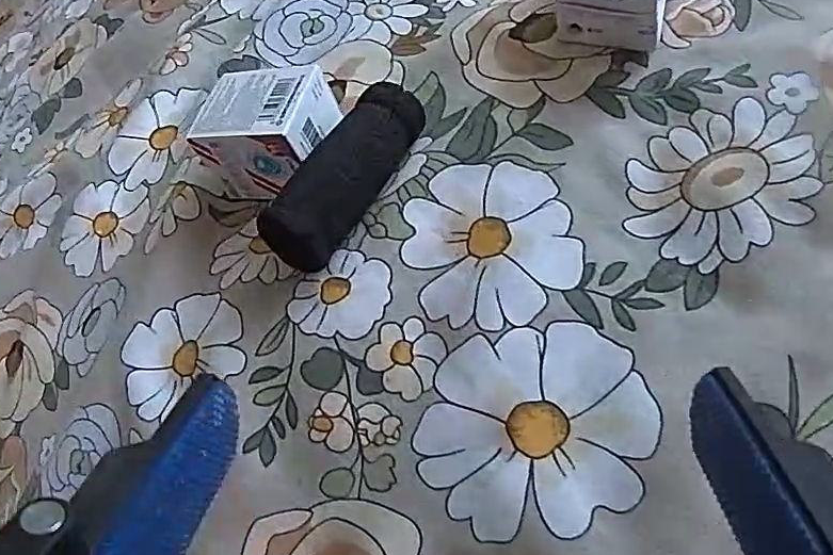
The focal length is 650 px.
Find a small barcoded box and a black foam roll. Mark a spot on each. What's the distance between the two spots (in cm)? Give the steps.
Small barcoded box: pixel (257, 124), depth ≈ 26.6 cm
Black foam roll: pixel (334, 186), depth ≈ 25.7 cm
Offset in the image plane ≈ 4.5 cm
Depth offset = 26.6 - 25.7 = 0.9 cm
Total distance = √(offset in the image plane² + depth offset²) = √(4.5² + 0.9²) = 4.6 cm
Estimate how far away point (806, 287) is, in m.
0.207
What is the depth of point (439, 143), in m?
0.288
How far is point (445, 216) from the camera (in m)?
0.266
